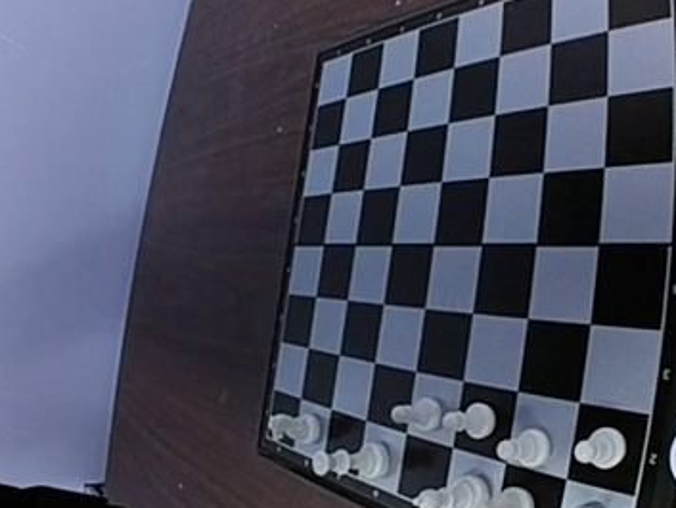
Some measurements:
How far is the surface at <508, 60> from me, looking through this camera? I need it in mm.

approx. 303 mm

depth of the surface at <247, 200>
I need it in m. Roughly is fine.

approx. 0.53 m

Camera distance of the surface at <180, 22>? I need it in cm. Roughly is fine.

approx. 78 cm

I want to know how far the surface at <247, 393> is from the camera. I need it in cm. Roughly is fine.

approx. 47 cm

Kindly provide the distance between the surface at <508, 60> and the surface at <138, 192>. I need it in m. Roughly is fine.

approx. 0.55 m

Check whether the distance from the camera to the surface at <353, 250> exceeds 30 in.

no

